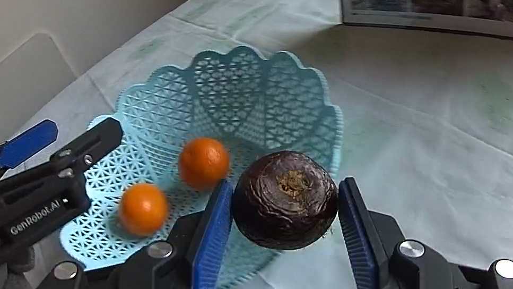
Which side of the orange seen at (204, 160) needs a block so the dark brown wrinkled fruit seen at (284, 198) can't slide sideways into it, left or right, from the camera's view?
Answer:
right
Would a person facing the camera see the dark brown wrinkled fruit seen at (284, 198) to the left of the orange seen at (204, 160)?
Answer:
yes
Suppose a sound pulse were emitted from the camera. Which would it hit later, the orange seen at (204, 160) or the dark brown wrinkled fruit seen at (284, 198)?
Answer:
the orange
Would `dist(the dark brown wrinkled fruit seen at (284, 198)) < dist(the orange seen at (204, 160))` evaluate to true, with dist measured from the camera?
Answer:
yes
